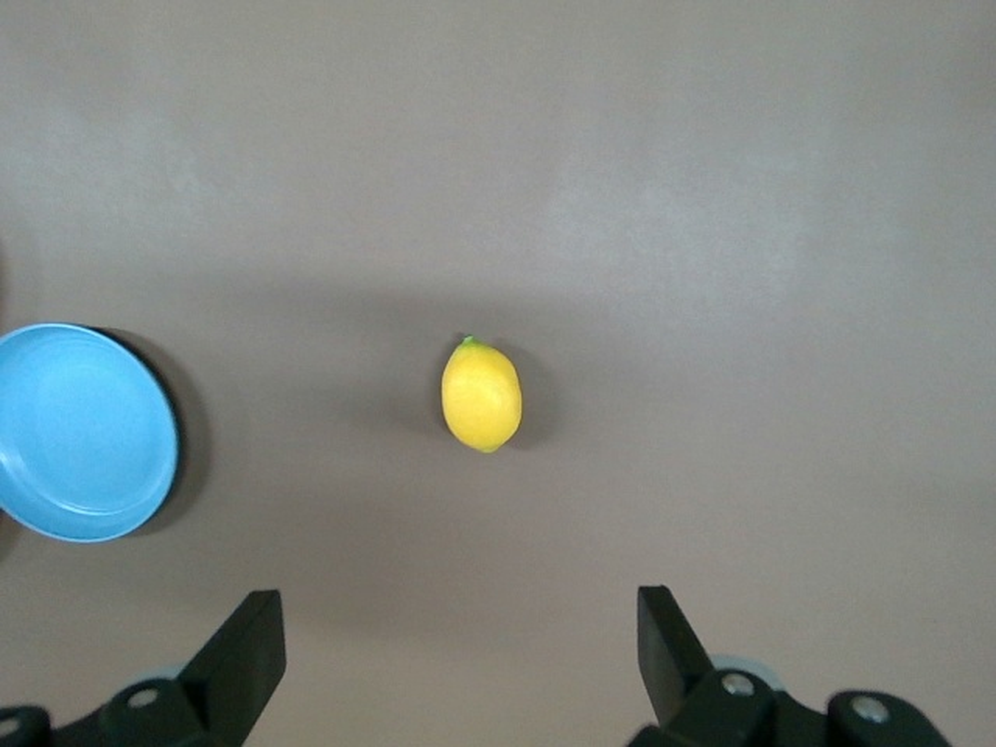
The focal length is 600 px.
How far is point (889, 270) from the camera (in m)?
0.45
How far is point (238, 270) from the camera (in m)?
0.51
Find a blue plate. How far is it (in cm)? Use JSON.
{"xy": [87, 424], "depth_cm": 53.7}
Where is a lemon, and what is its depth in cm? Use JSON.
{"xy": [483, 396], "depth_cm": 44.0}
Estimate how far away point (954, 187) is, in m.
0.44
